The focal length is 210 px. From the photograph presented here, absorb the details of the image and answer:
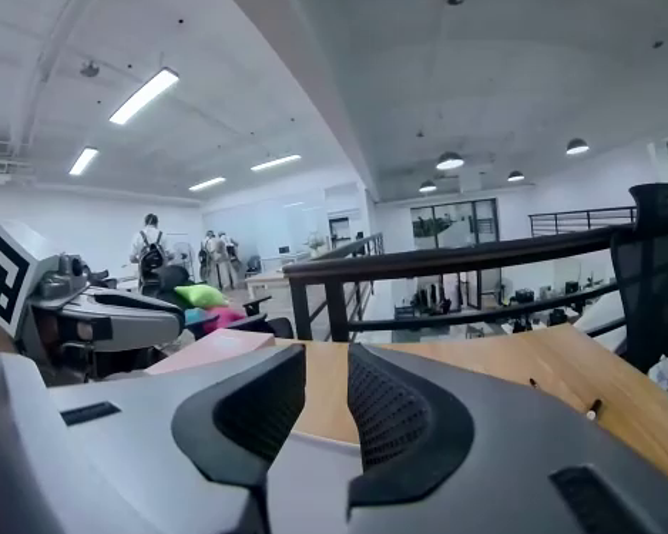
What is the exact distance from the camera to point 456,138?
16.050ft

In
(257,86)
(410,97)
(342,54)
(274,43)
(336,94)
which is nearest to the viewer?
(274,43)

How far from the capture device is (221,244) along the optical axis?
517.3cm

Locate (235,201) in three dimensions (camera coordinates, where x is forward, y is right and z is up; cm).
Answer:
(563.3, -280.8, 181.9)

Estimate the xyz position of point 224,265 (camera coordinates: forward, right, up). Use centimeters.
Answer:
(529.4, -285.2, -0.8)

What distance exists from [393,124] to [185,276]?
498.6 centimetres

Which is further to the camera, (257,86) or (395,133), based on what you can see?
(395,133)

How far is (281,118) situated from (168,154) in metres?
3.11

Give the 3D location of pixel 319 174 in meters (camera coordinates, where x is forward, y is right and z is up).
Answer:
(5.251, -0.371, 2.389)

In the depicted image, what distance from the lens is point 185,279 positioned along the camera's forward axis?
4.707 ft

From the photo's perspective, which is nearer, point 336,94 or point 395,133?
point 336,94

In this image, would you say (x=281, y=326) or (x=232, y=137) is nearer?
(x=281, y=326)

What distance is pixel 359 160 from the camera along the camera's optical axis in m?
2.91

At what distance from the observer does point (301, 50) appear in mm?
853

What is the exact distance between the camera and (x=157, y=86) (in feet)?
4.29

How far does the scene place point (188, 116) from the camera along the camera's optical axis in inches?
117.40

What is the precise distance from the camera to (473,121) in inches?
156.22

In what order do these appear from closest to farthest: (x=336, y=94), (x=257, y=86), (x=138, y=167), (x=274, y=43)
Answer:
(x=274, y=43) → (x=336, y=94) → (x=257, y=86) → (x=138, y=167)

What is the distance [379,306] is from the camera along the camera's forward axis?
2767 millimetres

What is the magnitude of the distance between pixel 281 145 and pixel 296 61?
180.38 inches

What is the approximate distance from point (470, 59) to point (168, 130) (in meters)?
5.69

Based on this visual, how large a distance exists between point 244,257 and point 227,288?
0.95 metres

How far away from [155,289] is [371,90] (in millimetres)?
4113
